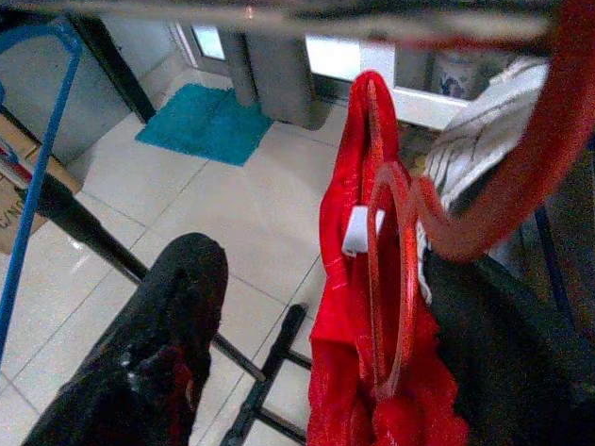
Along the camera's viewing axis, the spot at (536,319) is 6.4 cm out.
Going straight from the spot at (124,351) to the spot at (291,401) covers 86.2 cm.
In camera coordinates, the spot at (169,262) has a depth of 8.1 cm.
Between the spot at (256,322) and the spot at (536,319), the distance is 92.8 cm.
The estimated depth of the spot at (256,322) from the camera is 95.1 cm.
